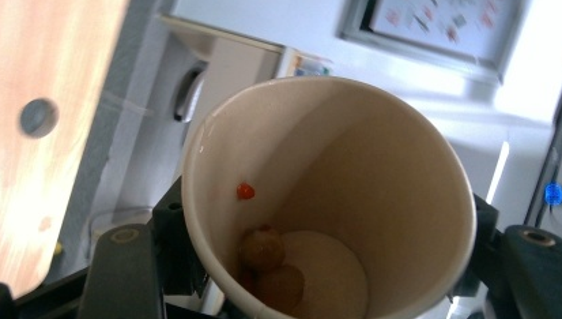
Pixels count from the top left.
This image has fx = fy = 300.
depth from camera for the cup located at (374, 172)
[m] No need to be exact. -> About 0.11 meters
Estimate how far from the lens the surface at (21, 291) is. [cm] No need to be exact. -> About 41 centimeters
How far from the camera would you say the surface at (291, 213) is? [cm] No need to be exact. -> About 15 centimeters
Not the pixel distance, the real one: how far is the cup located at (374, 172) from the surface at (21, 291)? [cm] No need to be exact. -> About 53 centimeters
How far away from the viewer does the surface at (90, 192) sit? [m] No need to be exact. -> About 1.40 meters
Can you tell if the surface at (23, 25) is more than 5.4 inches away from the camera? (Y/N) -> Y
